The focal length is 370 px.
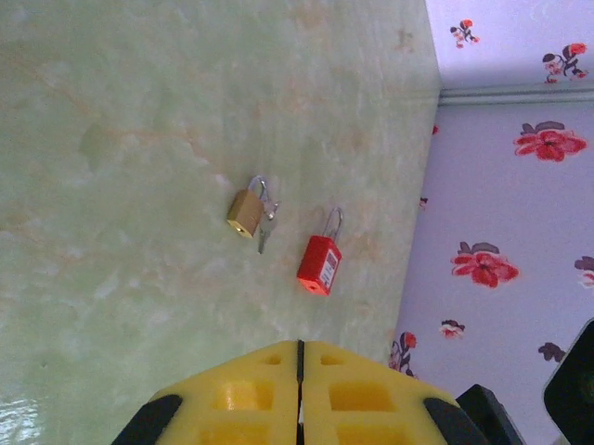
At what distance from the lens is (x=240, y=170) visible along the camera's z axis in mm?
246

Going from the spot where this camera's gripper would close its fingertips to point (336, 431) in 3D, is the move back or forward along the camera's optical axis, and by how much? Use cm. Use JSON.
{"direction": "back", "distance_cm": 4.0}

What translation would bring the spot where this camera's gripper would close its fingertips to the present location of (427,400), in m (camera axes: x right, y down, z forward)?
(0.021, 0.001, -0.033)

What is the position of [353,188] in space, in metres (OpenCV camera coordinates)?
(0.065, -0.039, 0.425)

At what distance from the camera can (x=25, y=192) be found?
137 mm

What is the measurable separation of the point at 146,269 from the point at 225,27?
14.8 centimetres

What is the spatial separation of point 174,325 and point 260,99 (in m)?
0.159

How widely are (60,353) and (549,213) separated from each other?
79.0 centimetres

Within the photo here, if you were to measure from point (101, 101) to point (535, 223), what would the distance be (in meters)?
0.762

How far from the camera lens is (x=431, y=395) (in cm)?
6.4

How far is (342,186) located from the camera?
39.7 cm

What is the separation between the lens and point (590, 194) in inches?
26.11

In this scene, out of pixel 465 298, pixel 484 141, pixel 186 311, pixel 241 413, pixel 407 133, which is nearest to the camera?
pixel 241 413

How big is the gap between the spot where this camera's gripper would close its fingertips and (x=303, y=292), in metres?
0.254

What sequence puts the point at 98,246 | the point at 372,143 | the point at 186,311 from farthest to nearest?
the point at 372,143 > the point at 186,311 > the point at 98,246

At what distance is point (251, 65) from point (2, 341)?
0.657 feet

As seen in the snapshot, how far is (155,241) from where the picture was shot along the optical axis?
193mm

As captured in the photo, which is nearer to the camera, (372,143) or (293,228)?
(293,228)

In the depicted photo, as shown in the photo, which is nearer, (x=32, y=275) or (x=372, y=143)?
(x=32, y=275)

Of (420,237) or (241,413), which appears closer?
(241,413)

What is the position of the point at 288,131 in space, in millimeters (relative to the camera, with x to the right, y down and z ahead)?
(-7, -72, 290)

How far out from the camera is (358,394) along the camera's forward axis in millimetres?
72

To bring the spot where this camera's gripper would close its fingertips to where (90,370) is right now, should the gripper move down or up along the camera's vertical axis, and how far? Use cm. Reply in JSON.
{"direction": "down", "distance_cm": 4.0}

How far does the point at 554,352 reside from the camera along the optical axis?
2.068 ft

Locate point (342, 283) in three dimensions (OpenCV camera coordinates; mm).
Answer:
(54, 72, 432)

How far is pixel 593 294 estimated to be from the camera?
0.627 meters

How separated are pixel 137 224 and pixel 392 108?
0.429m
